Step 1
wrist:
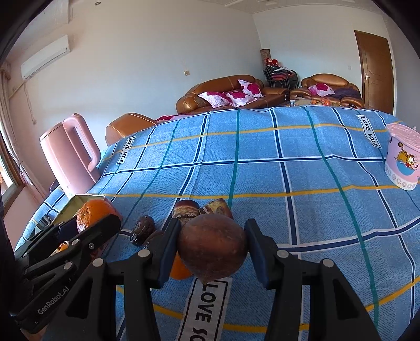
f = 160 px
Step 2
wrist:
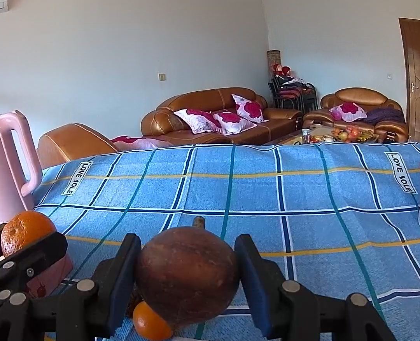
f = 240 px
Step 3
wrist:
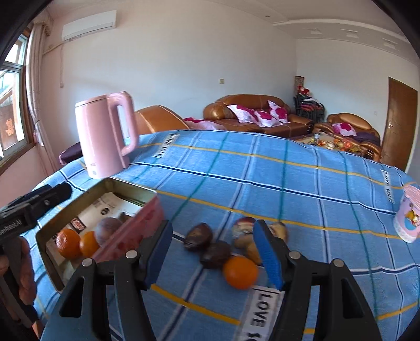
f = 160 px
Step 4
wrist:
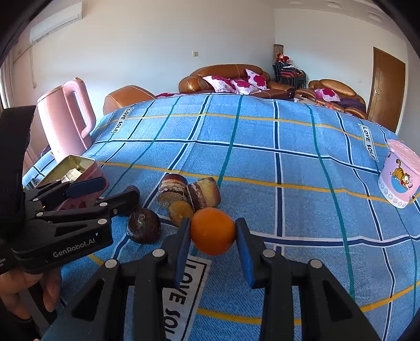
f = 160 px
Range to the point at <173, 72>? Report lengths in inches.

Approximately 80.8 inches

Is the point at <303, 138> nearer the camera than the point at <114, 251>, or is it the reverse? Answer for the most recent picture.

The point at <114, 251>

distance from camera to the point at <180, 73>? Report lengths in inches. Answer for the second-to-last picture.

Approximately 79.6 inches

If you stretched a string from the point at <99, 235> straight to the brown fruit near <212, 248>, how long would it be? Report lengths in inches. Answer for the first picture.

Approximately 3.5 inches

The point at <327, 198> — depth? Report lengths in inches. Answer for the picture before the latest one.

Approximately 9.9 inches

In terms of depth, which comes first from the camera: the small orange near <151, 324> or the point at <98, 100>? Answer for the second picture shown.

The small orange near <151, 324>

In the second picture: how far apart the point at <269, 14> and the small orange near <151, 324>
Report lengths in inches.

Approximately 198.5 inches

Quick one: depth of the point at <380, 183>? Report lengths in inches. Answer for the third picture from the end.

Approximately 12.2 inches

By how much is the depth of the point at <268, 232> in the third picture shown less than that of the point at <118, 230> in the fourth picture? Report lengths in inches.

2.6 inches

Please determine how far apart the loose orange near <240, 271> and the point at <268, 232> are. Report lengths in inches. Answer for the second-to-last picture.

Approximately 2.9 inches

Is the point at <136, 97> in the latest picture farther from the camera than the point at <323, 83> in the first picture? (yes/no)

No

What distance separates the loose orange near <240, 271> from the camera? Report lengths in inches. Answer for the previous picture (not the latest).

Approximately 5.5 inches

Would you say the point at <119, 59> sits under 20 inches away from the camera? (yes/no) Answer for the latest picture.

No

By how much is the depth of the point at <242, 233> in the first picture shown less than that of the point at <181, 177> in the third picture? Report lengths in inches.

9.5 inches

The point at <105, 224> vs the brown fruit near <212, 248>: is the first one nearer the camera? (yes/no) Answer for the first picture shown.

No

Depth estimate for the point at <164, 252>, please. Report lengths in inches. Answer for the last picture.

Approximately 2.9 inches

